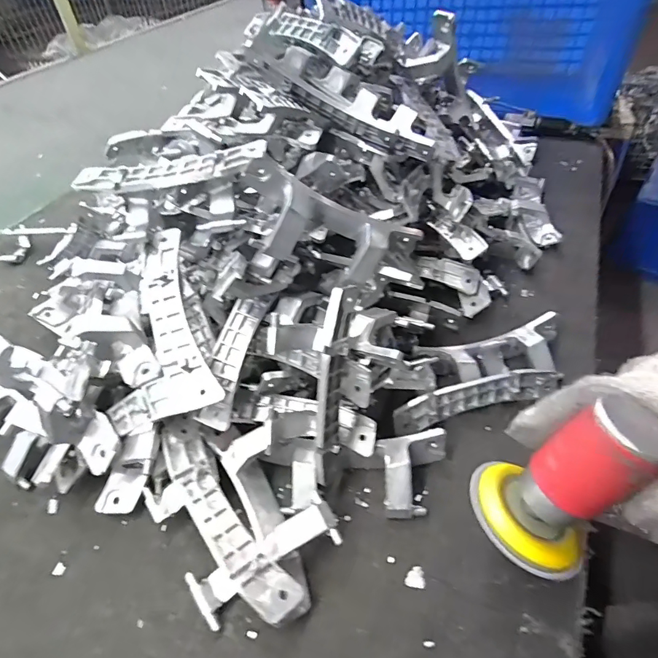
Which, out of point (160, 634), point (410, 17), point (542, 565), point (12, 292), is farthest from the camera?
point (410, 17)

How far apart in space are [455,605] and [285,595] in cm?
11.6

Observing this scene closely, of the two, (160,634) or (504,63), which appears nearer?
(160,634)

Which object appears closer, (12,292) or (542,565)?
(542,565)

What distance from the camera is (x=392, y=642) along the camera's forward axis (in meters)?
0.284

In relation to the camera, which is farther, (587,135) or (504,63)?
(504,63)

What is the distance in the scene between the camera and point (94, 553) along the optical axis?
1.048 feet

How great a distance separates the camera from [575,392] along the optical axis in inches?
10.26

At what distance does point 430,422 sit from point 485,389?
56mm

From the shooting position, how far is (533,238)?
566mm

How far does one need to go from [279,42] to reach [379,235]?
254mm

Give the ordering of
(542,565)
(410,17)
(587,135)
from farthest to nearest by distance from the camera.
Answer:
(410,17)
(587,135)
(542,565)

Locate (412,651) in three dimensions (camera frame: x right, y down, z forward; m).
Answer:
(0.052, 0.205, 0.281)

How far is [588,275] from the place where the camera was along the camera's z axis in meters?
0.518

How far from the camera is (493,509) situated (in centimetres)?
27.6

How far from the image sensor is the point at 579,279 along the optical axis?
0.515 meters

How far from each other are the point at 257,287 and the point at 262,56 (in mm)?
205

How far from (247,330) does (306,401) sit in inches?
3.08

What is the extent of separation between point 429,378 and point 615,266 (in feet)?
5.146

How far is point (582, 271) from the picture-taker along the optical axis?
20.53 inches

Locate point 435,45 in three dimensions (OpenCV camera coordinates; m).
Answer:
(0.116, -0.312, 0.454)

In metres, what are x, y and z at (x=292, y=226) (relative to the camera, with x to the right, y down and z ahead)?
(-0.027, -0.075, 0.300)

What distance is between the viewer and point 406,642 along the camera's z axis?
0.284 meters
